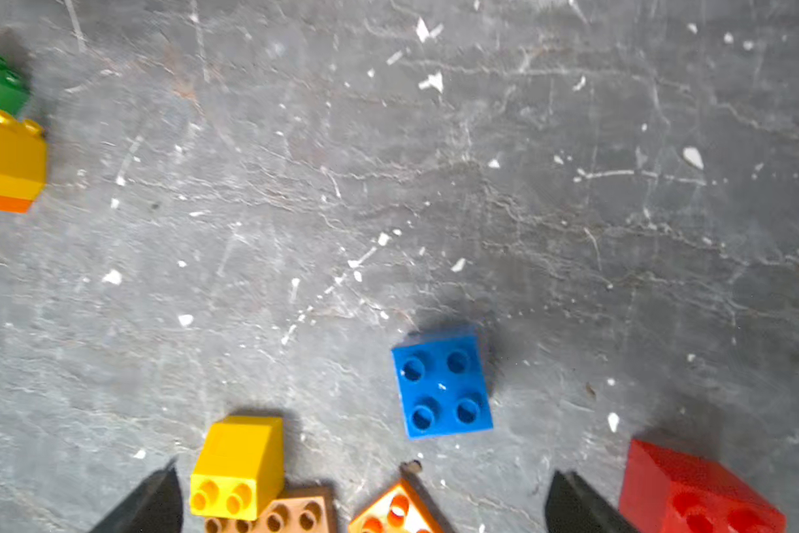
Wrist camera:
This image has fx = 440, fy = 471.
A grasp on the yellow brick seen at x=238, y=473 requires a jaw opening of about 0.039 meters.
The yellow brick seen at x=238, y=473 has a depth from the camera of 0.191 meters.
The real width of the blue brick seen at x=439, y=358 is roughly 0.032 meters.
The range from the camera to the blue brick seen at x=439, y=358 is 0.165 meters.
